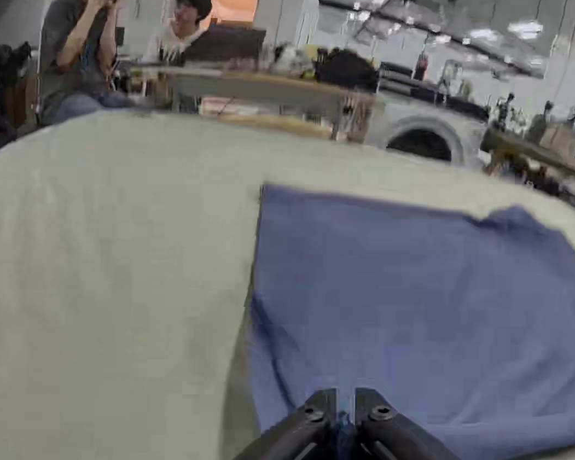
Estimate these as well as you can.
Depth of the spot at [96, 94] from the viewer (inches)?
48.4 in.
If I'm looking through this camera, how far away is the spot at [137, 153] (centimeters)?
59.5 cm.
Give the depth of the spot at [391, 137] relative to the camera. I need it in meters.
1.356 m.
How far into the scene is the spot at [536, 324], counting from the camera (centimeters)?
28.2 cm.
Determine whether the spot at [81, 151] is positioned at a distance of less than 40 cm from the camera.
Nope.
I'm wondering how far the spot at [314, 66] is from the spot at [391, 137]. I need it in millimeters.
482 mm.
